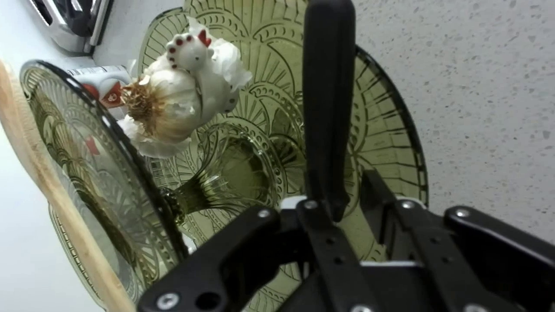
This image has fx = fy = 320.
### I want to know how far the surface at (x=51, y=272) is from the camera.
0.565 m

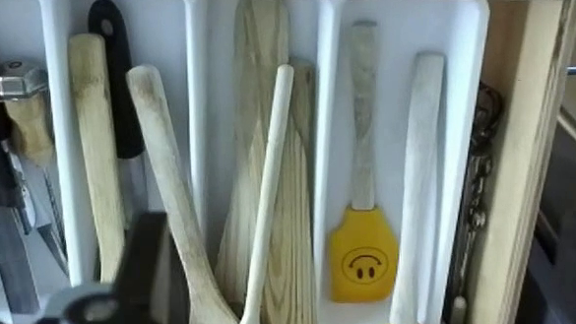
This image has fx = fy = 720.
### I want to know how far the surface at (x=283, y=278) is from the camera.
0.544 m

